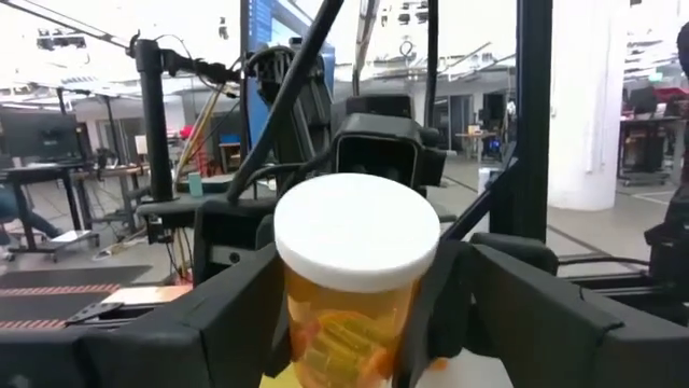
Q1. More than 0.08 meters wide: is that true of the white cap located at (357, 224)? Answer yes or no.
A1. no

